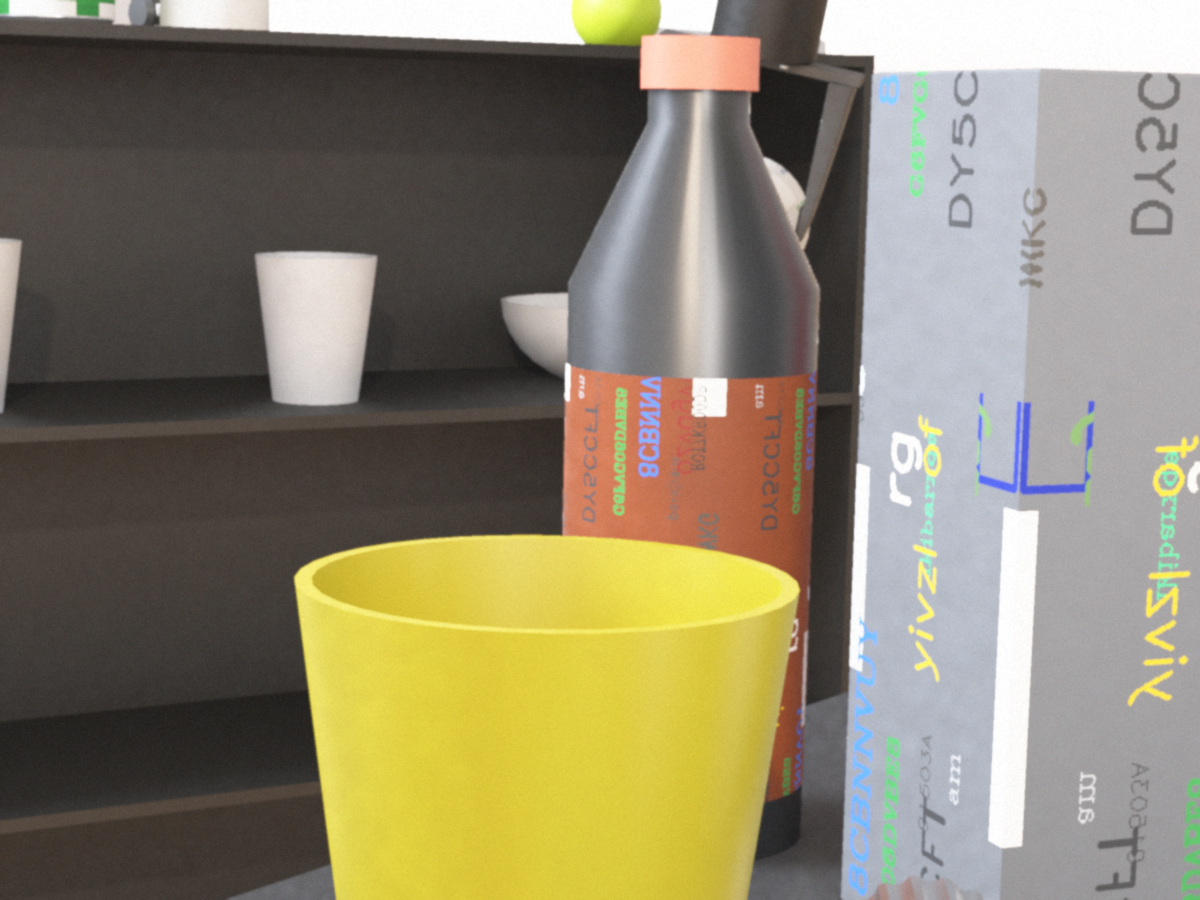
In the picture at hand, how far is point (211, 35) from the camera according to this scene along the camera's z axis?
1251 mm

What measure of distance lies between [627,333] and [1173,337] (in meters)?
0.143

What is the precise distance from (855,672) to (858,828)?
3.7 centimetres

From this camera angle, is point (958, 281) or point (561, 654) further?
point (958, 281)

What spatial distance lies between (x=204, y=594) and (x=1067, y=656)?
3.511 ft

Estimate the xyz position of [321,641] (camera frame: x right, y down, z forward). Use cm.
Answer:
(-4.8, 3.3, 40.5)

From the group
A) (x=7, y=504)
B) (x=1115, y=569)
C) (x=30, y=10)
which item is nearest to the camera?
(x=1115, y=569)

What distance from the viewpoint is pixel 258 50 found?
54.98 inches

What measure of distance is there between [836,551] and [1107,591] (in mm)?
1009

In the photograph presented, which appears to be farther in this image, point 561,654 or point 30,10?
point 30,10

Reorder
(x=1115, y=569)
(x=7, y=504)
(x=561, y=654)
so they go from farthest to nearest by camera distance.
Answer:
1. (x=7, y=504)
2. (x=1115, y=569)
3. (x=561, y=654)

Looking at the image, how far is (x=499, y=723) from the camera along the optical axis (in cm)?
38.6

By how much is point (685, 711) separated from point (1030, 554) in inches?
5.01

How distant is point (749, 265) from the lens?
22.90 inches

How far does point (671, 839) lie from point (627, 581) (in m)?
0.078

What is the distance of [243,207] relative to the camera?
148.7cm

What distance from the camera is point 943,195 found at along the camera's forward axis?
1.691 ft

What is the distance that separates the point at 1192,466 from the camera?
0.504m

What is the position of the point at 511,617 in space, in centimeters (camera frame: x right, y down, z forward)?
(-1.8, 3.3, 46.7)

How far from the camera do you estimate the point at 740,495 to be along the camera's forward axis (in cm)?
58.5

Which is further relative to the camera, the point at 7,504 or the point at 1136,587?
the point at 7,504

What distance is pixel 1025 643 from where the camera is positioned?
0.495m

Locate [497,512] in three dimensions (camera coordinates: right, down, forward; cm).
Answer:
(-7.0, 4.3, 160.4)
